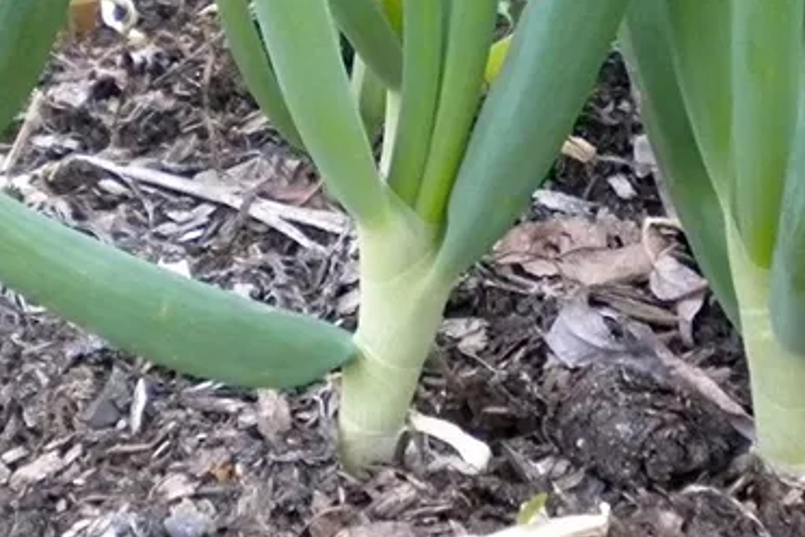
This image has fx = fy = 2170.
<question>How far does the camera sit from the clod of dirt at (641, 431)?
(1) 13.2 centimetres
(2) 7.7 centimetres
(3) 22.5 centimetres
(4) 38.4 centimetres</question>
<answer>4</answer>
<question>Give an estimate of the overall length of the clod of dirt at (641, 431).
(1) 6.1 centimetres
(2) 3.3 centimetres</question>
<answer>2</answer>
